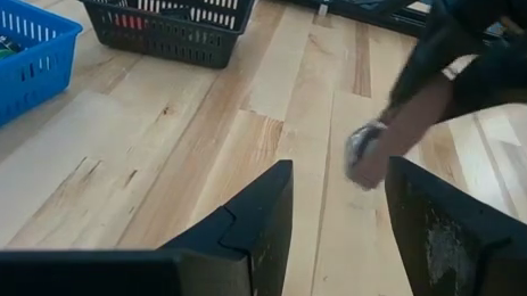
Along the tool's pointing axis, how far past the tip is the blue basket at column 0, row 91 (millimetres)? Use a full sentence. Projected onto the approach axis, the distance from the fingertips to the blue basket at column 0, row 91 comes to 136 millimetres.
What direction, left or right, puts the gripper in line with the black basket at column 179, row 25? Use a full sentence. To line up with the black basket at column 179, row 25, the gripper must shift left.
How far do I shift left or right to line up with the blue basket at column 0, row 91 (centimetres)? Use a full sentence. The lateral shift required before the jaws line up with the blue basket at column 0, row 91 is 21.8 centimetres to the left.
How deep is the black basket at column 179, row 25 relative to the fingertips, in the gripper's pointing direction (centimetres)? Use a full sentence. Depth-wise, along the approach, the black basket at column 179, row 25 lies in front of the fingers by 25.4 centimetres.
